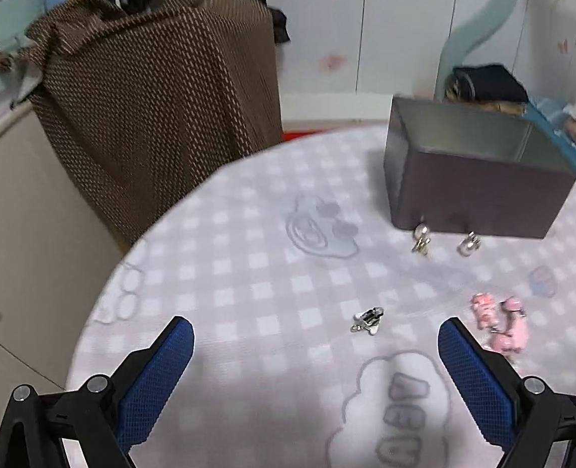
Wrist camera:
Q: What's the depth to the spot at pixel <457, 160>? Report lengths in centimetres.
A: 16.3 centimetres, roughly.
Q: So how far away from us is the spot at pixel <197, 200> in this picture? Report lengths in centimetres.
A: 24.8 centimetres.
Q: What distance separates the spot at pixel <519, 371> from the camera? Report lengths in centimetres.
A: 12.6 centimetres from the camera.
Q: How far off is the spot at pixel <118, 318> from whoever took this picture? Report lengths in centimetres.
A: It's about 17.3 centimetres away.
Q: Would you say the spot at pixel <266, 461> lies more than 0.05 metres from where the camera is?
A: Yes
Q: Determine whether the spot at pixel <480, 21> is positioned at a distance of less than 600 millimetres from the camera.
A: No
